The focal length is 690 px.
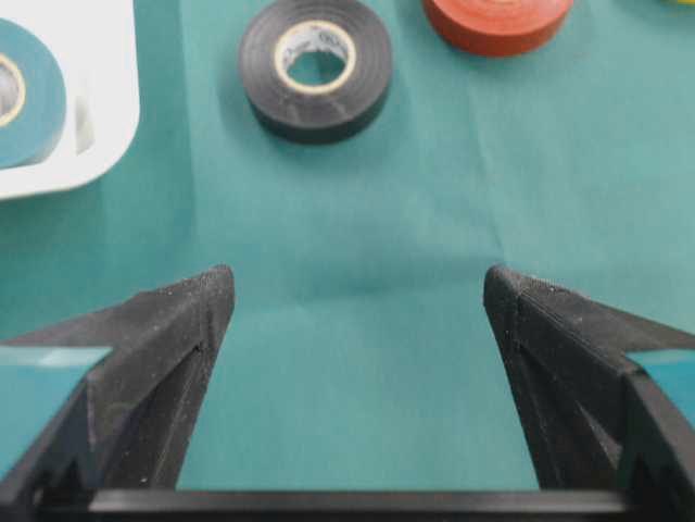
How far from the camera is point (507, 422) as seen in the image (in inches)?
11.19

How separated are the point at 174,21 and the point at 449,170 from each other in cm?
15.5

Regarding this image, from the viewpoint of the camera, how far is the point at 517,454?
28.0cm

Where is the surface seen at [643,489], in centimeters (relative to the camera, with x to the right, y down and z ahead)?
(3.9, 3.0, 8.7)

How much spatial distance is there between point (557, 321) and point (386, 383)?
179mm

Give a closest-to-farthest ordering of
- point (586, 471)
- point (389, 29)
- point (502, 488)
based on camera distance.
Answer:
point (586, 471) → point (502, 488) → point (389, 29)

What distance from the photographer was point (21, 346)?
0.107m

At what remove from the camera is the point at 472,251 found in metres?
0.305

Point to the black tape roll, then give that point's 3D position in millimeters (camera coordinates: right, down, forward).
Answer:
[316, 67], at (-10, -90, 332)

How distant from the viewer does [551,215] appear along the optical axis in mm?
309

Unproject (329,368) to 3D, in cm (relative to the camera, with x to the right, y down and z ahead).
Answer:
(-0.3, 4.7, 29.3)

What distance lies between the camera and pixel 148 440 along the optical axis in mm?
130

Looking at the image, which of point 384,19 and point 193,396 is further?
point 384,19

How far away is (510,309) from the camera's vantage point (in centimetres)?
14.2

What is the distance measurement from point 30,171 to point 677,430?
0.261 m

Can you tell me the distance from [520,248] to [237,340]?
13.0cm

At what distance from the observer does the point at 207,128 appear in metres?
0.325

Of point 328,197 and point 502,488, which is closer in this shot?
point 502,488
